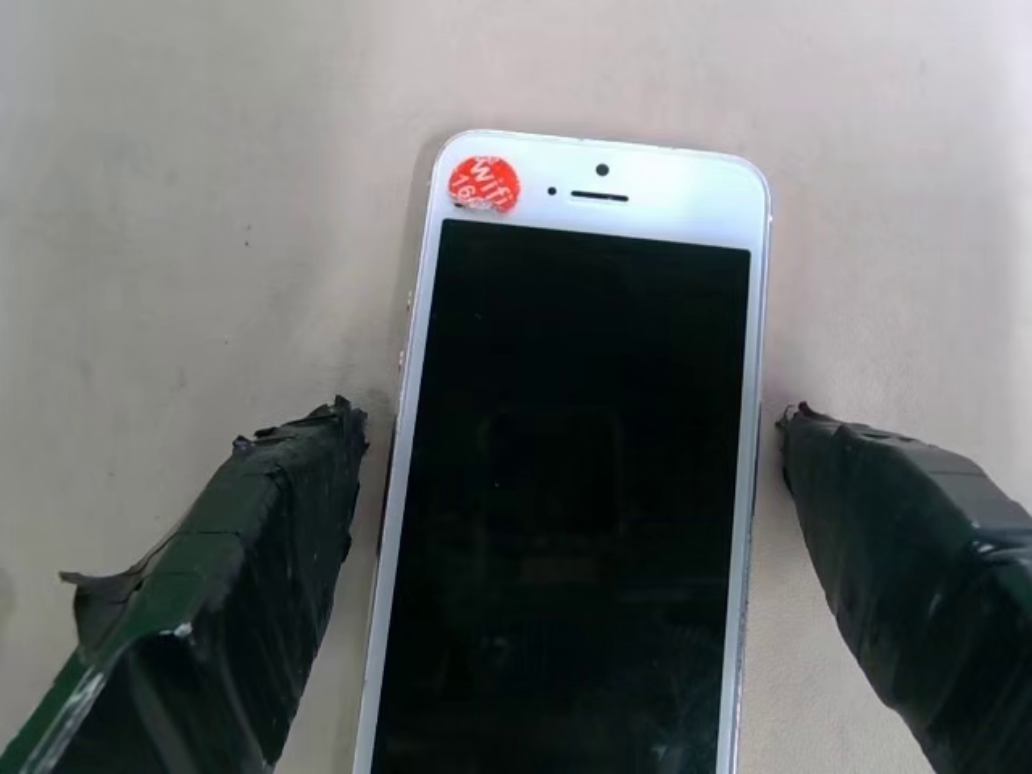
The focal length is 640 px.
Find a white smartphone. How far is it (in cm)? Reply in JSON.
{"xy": [576, 484], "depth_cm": 9.6}
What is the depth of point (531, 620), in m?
0.09
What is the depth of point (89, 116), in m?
0.11
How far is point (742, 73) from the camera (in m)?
0.11
